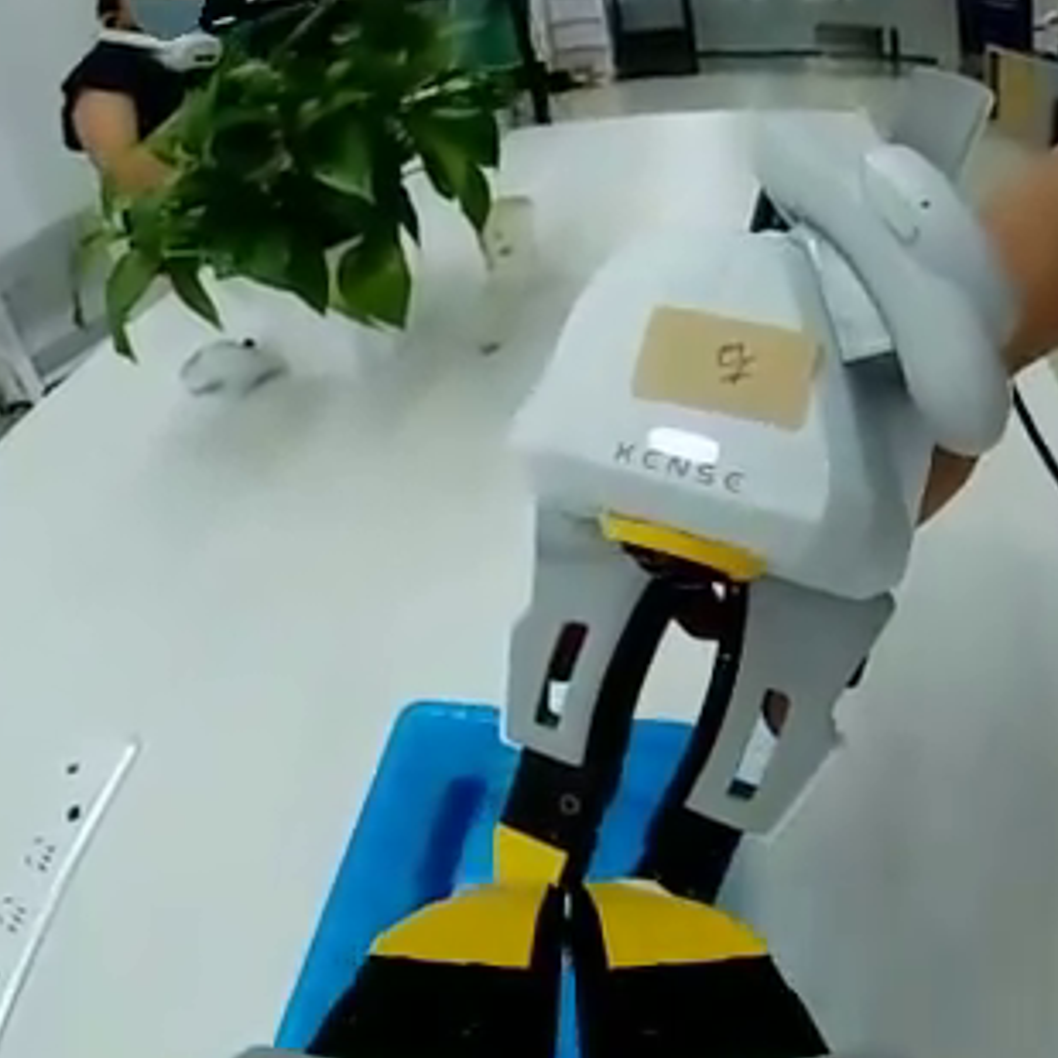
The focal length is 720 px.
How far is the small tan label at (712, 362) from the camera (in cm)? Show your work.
Physical size: about 2.5 cm
Opposite edges: (642, 347), (810, 383)
Size in the image = sqrt((810 - 642)^2 + (383 - 347)^2) = 172 px
Distance from the camera = focal length * physical size / size in the image = 720 * 2.5 / 172 = 10.5 cm
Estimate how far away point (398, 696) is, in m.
0.353
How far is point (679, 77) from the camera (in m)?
5.383
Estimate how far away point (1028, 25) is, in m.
3.578
